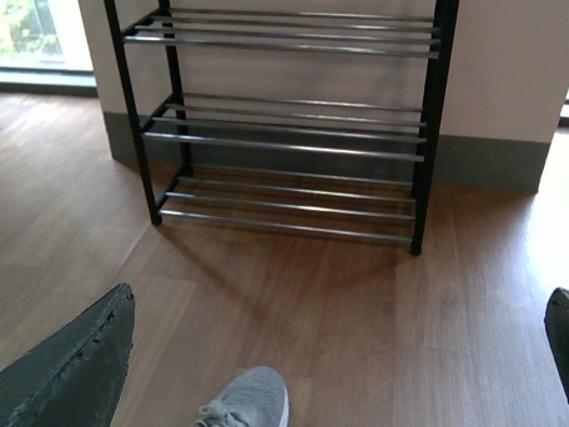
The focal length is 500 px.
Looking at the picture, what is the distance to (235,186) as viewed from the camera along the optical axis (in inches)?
42.70

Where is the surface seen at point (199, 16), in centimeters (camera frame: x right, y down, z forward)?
(-16.2, -37.3, 92.8)

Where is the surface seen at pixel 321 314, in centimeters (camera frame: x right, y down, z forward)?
(5.8, 15.5, 77.9)

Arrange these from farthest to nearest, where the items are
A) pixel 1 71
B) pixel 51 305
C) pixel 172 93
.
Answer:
pixel 1 71, pixel 172 93, pixel 51 305

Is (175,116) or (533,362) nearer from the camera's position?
(533,362)

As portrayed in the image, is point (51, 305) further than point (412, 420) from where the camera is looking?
Yes

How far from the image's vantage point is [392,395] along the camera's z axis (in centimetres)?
66.5

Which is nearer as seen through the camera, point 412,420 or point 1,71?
point 412,420

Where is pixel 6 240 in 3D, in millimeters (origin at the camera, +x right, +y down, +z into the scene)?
(-522, 50, 949)

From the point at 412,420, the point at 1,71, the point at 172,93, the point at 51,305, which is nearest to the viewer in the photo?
the point at 412,420

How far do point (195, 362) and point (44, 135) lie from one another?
0.882m

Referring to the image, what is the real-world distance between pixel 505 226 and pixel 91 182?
0.873 m

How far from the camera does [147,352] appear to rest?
73.1cm

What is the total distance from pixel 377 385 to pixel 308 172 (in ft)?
1.845

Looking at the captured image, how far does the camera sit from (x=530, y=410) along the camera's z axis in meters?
0.640

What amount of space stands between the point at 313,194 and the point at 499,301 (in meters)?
0.423

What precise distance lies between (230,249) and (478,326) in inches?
17.16

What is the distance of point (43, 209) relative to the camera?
103.0 cm

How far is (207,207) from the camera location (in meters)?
1.013

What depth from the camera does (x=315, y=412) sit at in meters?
0.650

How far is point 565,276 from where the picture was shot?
823 mm

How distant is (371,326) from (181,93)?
65.2 centimetres

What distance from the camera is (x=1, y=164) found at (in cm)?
118.5
